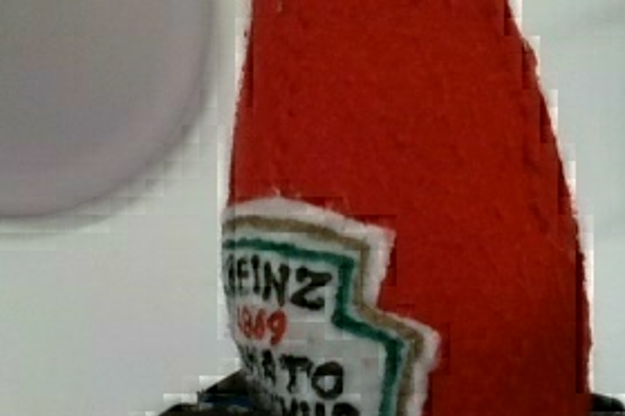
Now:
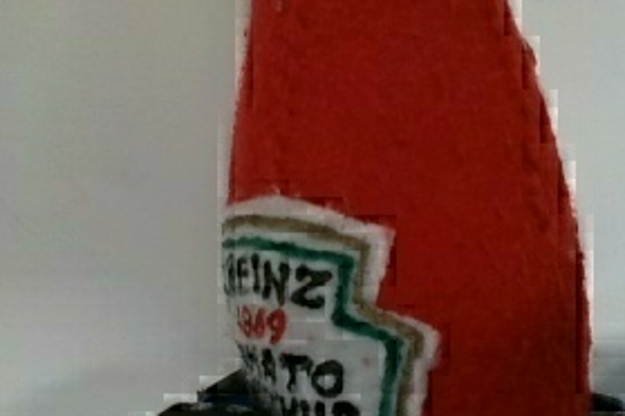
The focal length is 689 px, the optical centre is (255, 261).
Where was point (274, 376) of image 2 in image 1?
moved
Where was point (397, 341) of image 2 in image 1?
moved
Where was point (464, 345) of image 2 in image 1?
moved
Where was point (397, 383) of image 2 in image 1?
moved
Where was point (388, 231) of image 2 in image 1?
moved
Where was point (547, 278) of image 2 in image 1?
moved
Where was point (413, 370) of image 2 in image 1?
moved
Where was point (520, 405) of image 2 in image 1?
moved
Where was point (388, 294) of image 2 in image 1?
moved
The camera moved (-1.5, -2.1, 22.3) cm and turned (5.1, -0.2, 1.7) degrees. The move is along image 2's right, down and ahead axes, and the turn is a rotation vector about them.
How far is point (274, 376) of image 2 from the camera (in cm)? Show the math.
Match in image 1: it moved, so can't triangulate
Depth ≈ 13.0 cm
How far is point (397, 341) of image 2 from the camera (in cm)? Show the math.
Match in image 1: it moved, so can't triangulate
Depth ≈ 12.7 cm
